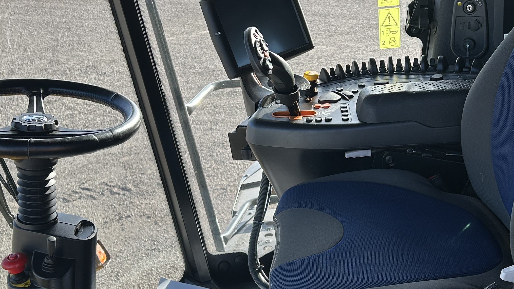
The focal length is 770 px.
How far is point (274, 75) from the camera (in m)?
1.720
